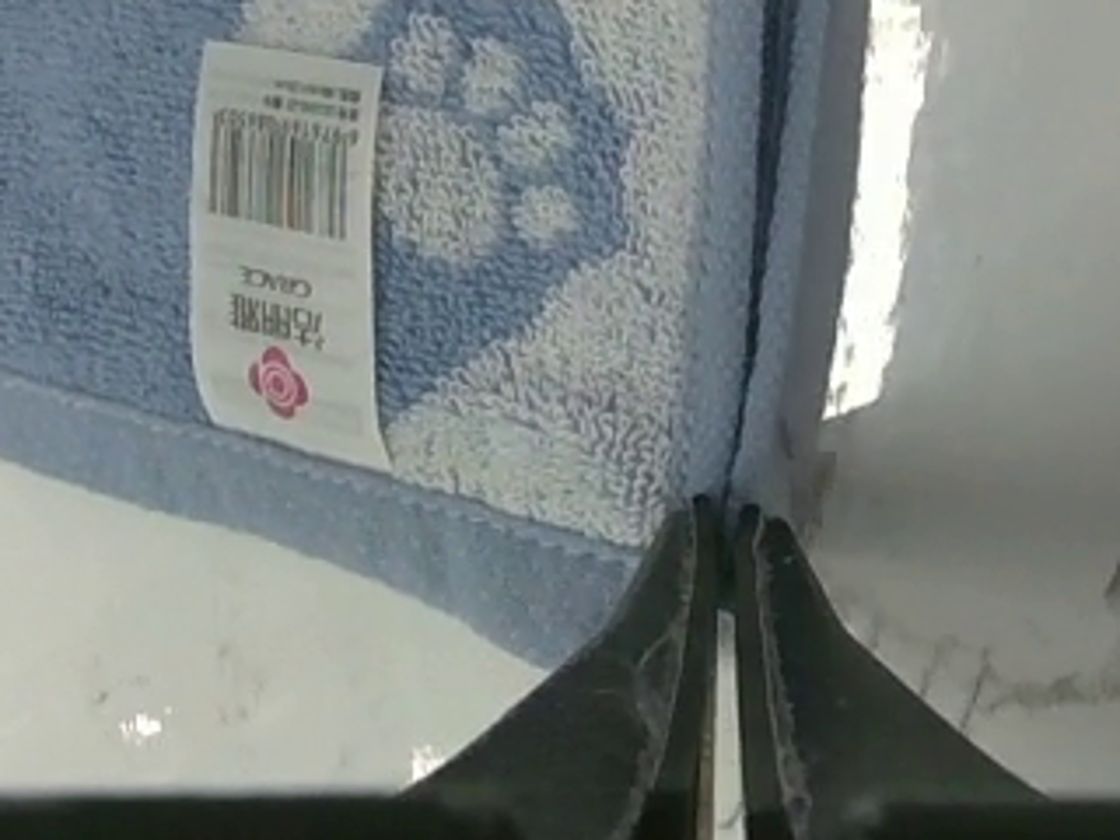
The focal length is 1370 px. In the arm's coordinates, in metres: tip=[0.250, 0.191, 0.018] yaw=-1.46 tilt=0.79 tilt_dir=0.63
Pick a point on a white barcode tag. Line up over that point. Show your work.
White barcode tag: at (281, 124)
Spot straight below the gripper: (755, 529)
Error right in the picture ≈ -0.062 m
Error up in the picture ≈ 0.045 m
Picture right, in the arm's axes = (cos(yaw), sin(yaw)) = (cos(-1.46), sin(-1.46)) = (0.111, -0.994)
Picture up, in the arm's axes = (-sin(yaw), cos(yaw)) = (0.994, 0.111)
Move = error right * picture right + error up * picture up = -0.062 * (0.111, -0.994) + 0.045 * (0.994, 0.111) = (0.038, 0.067) m
Target = tip + move = (0.250, 0.191) + (0.038, 0.067) = (0.288, 0.258) m
Distance to move = sqrt(0.038^2 + 0.067^2) = 0.077 m
Lined up before moving (within 0.02 m)? 0.077 >= 0.02, so no
